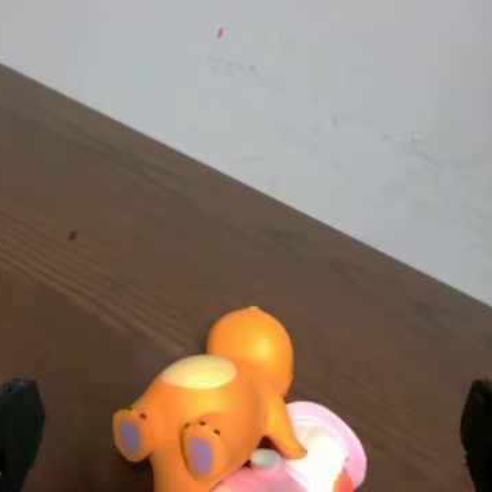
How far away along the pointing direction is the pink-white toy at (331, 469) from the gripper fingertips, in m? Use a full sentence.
Ignoring sideways offset, the pink-white toy at (331, 469) is ahead of the fingertips along the gripper's pointing direction by 0.089 metres.
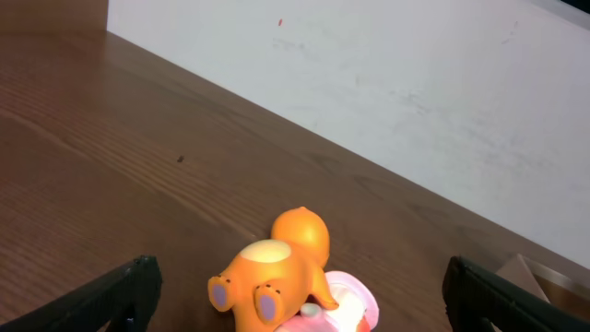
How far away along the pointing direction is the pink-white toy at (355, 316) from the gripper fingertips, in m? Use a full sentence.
Ignoring sideways offset, the pink-white toy at (355, 316) is ahead of the fingertips along the gripper's pointing direction by 0.089 metres.
